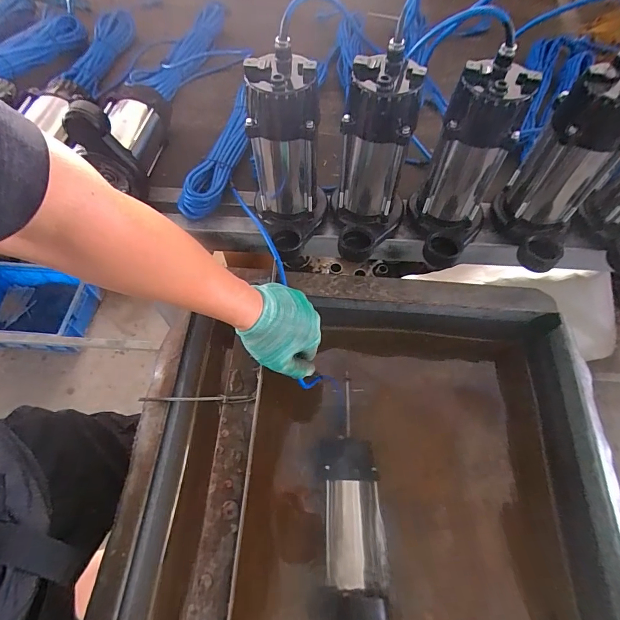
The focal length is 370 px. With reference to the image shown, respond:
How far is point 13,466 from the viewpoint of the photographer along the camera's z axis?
1.304ft

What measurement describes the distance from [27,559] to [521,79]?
0.724 meters

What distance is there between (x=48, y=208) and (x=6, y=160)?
30mm

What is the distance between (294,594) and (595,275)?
1196 millimetres

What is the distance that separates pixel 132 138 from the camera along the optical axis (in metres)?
0.619

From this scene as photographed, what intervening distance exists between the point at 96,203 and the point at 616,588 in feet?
2.074

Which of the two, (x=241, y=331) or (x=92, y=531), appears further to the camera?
(x=92, y=531)

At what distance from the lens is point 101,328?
1356 millimetres

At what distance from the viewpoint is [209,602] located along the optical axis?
0.387 meters

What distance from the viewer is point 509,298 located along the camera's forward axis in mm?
558

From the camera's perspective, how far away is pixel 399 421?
606 millimetres

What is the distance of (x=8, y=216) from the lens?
0.680 ft

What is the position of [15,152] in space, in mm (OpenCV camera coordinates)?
(-162, -87, 204)

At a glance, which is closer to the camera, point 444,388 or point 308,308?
point 308,308

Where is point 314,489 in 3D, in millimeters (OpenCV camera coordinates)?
(7, 271, 557)

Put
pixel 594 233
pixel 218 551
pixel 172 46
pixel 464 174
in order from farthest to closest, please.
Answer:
pixel 172 46, pixel 594 233, pixel 464 174, pixel 218 551

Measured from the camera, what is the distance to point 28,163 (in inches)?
8.20

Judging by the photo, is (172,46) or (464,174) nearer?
(464,174)

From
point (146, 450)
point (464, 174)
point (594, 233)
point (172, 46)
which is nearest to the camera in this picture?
point (146, 450)

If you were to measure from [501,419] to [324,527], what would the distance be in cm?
31.9

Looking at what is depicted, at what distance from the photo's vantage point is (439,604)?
49.0 cm

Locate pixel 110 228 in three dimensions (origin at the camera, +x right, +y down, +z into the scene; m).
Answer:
(-0.137, -0.056, 0.254)

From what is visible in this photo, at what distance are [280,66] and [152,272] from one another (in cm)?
31.4
